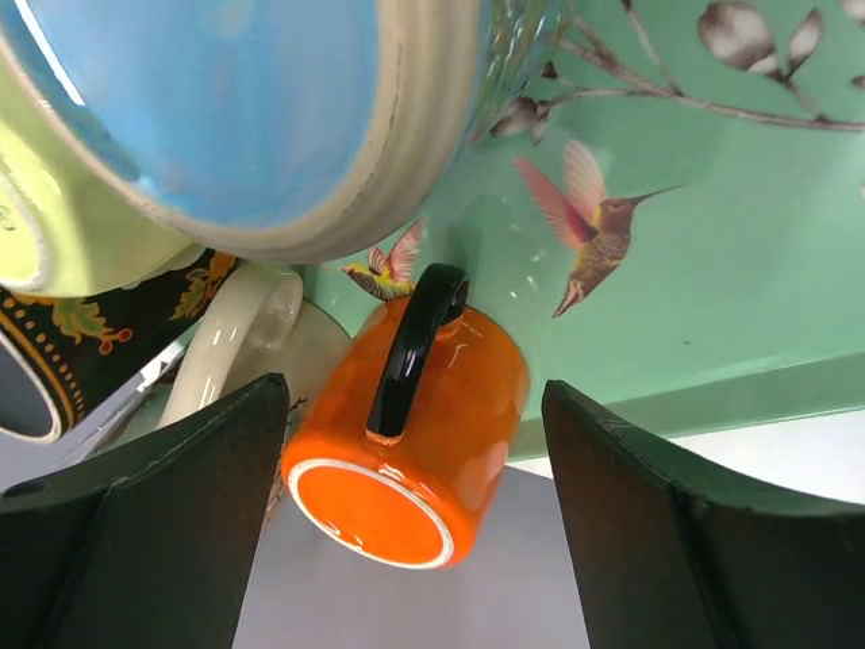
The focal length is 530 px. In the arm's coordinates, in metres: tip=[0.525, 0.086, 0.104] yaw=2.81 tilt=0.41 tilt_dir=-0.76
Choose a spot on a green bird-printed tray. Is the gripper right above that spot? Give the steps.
Green bird-printed tray: at (703, 271)
Going straight down, the gripper lands at: (497, 244)
Gap right in the picture ≈ 0.074 m
Gap up in the picture ≈ 0.005 m, ignoring height (the point only appears below the landing spot because of the viewpoint)
Picture right, in the arm's axes = (cos(yaw), sin(yaw)) = (cos(2.81), sin(2.81)) = (-0.946, 0.326)
Picture up, in the arm's axes = (-sin(yaw), cos(yaw)) = (-0.326, -0.946)
Move = gap right × picture right + gap up × picture up = 0.074 × (-0.946, 0.326) + 0.005 × (-0.326, -0.946) = (-0.072, 0.019) m
Target = tip + move = (0.525, 0.086) + (-0.072, 0.019) = (0.453, 0.105) m
Distance to move = √((-0.072)² + 0.019²) = 0.074 m
Lined up (within 0.02 m)? 0.074 ≥ 0.02, so no
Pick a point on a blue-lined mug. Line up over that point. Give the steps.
Blue-lined mug: at (243, 108)
Going straight down, the gripper lands at: (497, 244)
Gap right in the picture ≈ -0.008 m
Gap up in the picture ≈ 0.086 m
Picture right, in the arm's axes = (cos(yaw), sin(yaw)) = (cos(2.81), sin(2.81)) = (-0.946, 0.326)
Picture up, in the arm's axes = (-sin(yaw), cos(yaw)) = (-0.326, -0.946)
Move = gap right × picture right + gap up × picture up = -0.008 × (-0.946, 0.326) + 0.086 × (-0.326, -0.946) = (-0.020, -0.084) m
Target = tip + move = (0.525, 0.086) + (-0.020, -0.084) = (0.505, 0.002) m
Distance to move = √((-0.020)² + (-0.084)²) = 0.086 m
Lined up already (within 0.02 m)? 0.086 ≥ 0.02, so no
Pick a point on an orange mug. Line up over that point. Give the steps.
Orange mug: at (453, 406)
Going straight down, the gripper lands at: (497, 244)
Gap right in the picture ≈ 0.003 m
Gap up in the picture ≈ -0.039 m
Picture right, in the arm's axes = (cos(yaw), sin(yaw)) = (cos(2.81), sin(2.81)) = (-0.946, 0.326)
Picture up, in the arm's axes = (-sin(yaw), cos(yaw)) = (-0.326, -0.946)
Move = gap right × picture right + gap up × picture up = 0.003 × (-0.946, 0.326) + (-0.039) × (-0.326, -0.946) = (0.010, 0.038) m
Target = tip + move = (0.525, 0.086) + (0.010, 0.038) = (0.535, 0.124) m
Distance to move = √(0.010² + 0.038²) = 0.039 m
Lined up already (within 0.02 m)? 0.039 ≥ 0.02, so no
